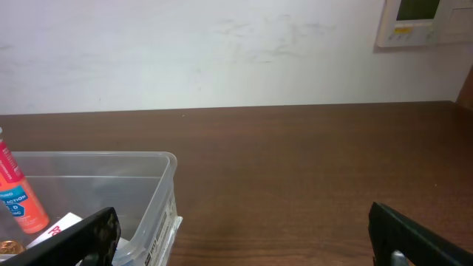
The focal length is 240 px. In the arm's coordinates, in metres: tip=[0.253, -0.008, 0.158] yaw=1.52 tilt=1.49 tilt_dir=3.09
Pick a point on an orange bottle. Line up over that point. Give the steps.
Orange bottle: at (18, 196)
Spot straight below the gripper: below the image
Gap right in the image ≈ -0.255 m
Gap up in the image ≈ 0.138 m
Image right, in the arm's axes = (cos(yaw), sin(yaw)) = (cos(1.52), sin(1.52)) = (0.051, 0.999)
Image up, in the arm's axes = (-sin(yaw), cos(yaw)) = (-0.999, 0.051)
Move = gap right * image right + gap up * image up = -0.255 * (0.051, 0.999) + 0.138 * (-0.999, 0.051) = (-0.151, -0.248) m
New position = tip + move = (0.253, -0.008) + (-0.151, -0.248) = (0.102, -0.256) m
Distance to move = sqrt((-0.151)^2 + (-0.248)^2) = 0.290 m
Already lined up (within 0.02 m)? 0.290 >= 0.02, so no
